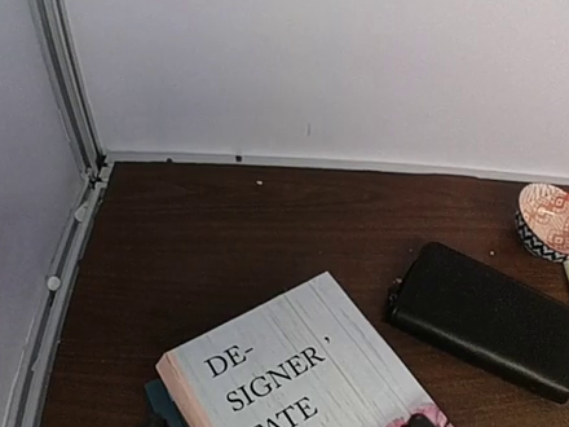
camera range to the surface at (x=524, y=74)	49.6 cm
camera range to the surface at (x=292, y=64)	50.1 cm
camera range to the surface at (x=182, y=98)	53.6 cm
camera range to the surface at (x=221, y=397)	30.0 cm
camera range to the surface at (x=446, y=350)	40.4 cm
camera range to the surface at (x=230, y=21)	45.9 cm
